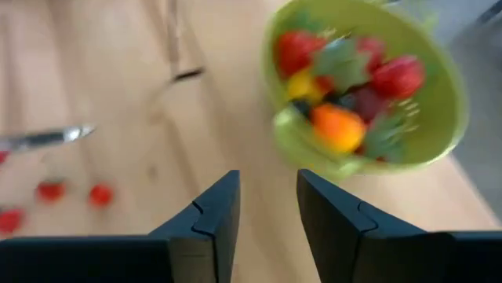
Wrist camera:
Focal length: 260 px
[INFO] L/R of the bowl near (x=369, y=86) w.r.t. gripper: right
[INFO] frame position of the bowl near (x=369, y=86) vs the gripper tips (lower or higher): higher
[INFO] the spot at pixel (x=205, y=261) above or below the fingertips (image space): below
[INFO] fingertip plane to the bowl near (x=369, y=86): 9.4 centimeters
